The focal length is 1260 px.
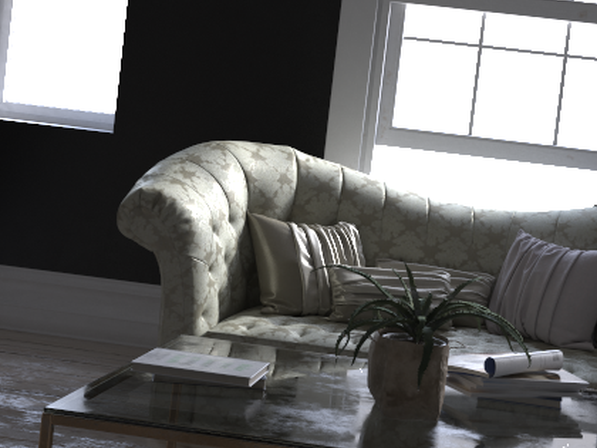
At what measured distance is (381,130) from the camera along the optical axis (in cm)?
633

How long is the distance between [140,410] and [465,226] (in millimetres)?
2994

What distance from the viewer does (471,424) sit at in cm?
312

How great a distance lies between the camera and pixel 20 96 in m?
7.09

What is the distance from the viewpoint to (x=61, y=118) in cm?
701

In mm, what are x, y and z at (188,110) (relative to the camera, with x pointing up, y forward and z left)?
(587, 6567, 561)

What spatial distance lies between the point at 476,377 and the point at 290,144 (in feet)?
10.7

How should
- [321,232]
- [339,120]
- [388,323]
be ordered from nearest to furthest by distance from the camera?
[388,323], [321,232], [339,120]

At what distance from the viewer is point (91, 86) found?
7.01m

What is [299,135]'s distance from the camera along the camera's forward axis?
21.2ft

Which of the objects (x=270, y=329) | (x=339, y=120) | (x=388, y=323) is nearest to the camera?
(x=388, y=323)

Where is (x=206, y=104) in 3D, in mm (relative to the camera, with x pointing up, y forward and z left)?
(615, 6549, 466)

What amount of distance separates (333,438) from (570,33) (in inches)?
150

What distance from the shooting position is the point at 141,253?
21.9 ft

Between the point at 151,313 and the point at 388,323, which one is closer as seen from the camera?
the point at 388,323

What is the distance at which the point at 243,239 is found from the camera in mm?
5460

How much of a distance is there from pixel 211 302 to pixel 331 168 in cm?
109

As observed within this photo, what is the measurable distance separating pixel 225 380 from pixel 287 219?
258 centimetres

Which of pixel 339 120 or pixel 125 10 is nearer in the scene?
pixel 339 120

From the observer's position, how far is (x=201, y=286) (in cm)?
494

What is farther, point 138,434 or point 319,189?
point 319,189

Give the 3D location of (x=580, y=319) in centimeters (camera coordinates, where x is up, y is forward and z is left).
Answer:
(-40, 516, -117)

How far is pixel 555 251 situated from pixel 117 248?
2442mm
